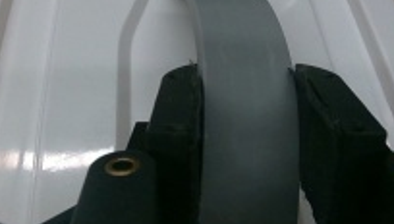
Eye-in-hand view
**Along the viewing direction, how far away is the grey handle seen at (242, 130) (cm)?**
Depth: 8.8 cm.

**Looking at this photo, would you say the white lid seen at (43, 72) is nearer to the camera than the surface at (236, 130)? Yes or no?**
No

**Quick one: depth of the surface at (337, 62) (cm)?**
Around 16.8 cm.

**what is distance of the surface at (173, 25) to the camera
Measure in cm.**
Maybe 17.7 cm.

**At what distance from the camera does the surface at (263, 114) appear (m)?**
0.090 m or so.

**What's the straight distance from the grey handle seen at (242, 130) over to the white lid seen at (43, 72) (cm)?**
I get 10.8 cm.

